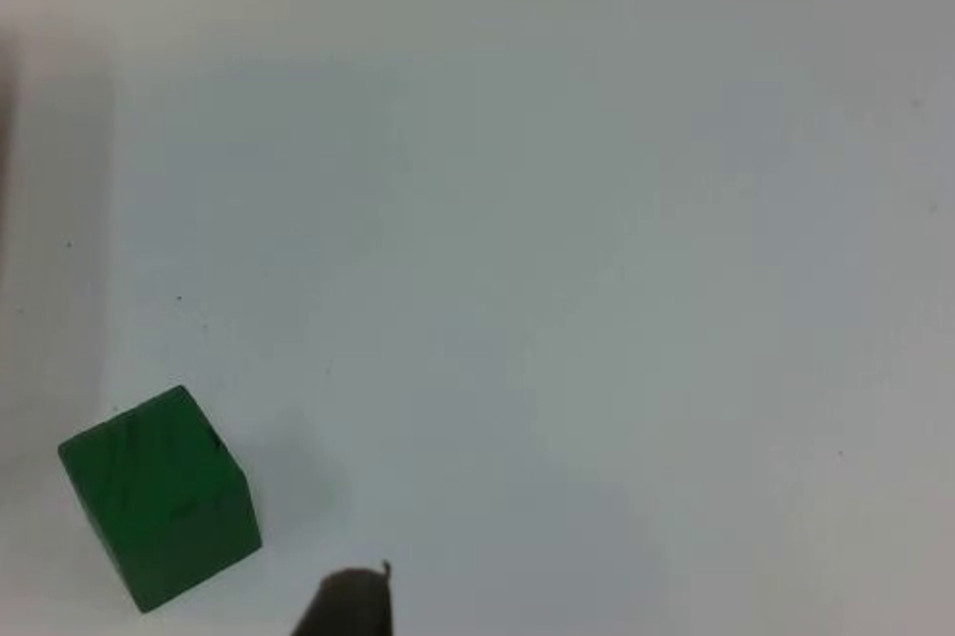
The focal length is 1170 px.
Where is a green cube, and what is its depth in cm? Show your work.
Location: (163, 490)
Opposite edges: (121, 415), (210, 575)
Span in pixels = √((210 - 121)² + (575 - 415)²) = 183 px
True span ≈ 6.6 cm
Distance from the camera = focal length · true span / span in pixels = 1170 · 6.6 / 183 = 42.2 cm
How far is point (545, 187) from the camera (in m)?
0.56
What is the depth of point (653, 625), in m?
0.42
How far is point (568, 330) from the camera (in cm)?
50.4
